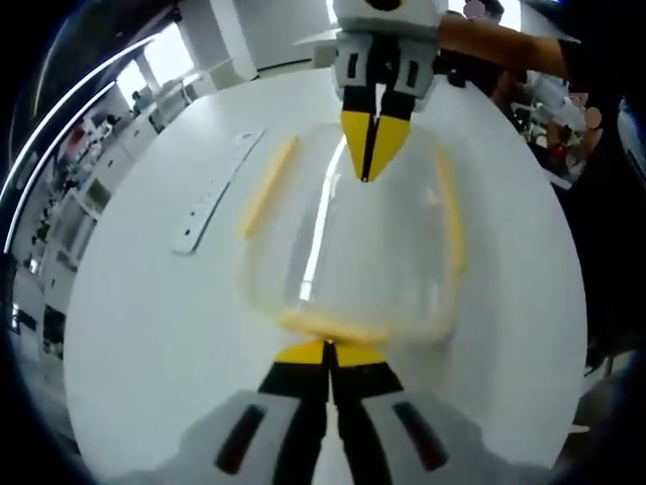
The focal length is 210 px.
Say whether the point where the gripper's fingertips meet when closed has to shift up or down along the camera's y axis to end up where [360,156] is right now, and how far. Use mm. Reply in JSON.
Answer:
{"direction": "up", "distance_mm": 108}

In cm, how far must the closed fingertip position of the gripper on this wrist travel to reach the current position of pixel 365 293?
7.7

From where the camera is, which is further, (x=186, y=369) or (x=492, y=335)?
(x=186, y=369)

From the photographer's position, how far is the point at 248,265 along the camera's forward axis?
8.79 inches

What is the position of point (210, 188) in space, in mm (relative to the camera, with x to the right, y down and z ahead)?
(-190, -88, 305)

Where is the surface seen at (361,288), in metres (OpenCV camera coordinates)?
(0.033, 0.043, 0.193)

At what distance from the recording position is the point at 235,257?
231 mm

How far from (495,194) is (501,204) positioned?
18 mm

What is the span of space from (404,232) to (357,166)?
0.107m

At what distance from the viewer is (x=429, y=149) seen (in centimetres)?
27.8

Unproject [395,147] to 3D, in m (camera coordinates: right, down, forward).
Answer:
(0.046, -0.064, 0.127)

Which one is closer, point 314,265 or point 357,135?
point 357,135

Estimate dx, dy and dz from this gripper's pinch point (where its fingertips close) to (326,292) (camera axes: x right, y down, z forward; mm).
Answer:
(3, -3, 72)

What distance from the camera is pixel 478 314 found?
15.8 centimetres

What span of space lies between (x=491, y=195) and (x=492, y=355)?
204 millimetres

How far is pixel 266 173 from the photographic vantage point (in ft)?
0.970

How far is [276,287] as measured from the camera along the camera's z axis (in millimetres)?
206

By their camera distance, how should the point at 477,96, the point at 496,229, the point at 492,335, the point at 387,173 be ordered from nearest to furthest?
the point at 492,335, the point at 496,229, the point at 387,173, the point at 477,96

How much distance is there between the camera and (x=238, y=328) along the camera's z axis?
0.188 metres

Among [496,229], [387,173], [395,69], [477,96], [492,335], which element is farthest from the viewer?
[477,96]

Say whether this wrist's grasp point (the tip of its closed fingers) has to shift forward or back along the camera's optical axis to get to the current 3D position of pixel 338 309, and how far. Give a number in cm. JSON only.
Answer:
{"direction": "forward", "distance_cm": 6.2}

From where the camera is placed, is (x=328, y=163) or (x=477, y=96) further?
(x=477, y=96)

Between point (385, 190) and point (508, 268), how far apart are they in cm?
17.8

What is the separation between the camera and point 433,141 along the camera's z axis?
288mm

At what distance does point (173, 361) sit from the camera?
17.3 cm

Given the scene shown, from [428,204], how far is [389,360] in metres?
0.176

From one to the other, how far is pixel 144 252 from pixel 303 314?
1.001 ft
